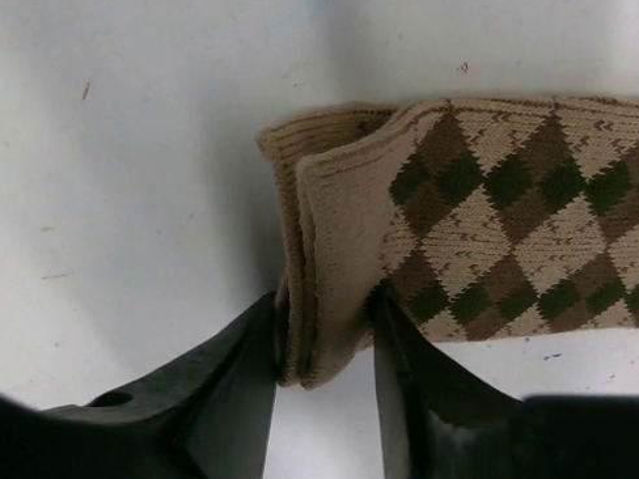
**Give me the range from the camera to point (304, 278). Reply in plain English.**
Roughly 12.5 cm.

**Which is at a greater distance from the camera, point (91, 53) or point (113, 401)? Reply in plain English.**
Point (91, 53) lies farther out.

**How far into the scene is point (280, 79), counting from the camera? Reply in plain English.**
Roughly 11.2 cm from the viewpoint.

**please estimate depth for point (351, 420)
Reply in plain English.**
About 19.0 cm from the camera.

